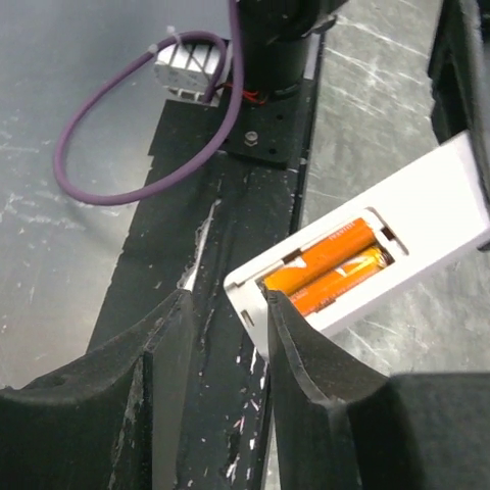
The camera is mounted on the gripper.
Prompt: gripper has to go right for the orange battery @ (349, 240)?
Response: Yes.

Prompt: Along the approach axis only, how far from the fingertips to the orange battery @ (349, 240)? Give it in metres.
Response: 0.019 m.

